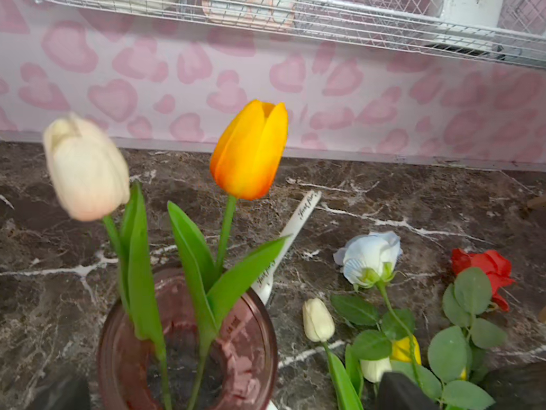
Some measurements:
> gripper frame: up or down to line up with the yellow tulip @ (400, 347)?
Down
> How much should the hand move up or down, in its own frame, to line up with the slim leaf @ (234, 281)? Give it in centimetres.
Down 4 cm
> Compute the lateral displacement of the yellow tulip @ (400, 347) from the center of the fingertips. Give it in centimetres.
Right 20 cm
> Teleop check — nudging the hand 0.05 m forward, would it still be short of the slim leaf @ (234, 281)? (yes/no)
Yes
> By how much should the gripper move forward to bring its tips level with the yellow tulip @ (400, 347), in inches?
Around 9 in
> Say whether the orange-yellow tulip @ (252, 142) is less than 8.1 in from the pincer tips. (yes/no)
Yes
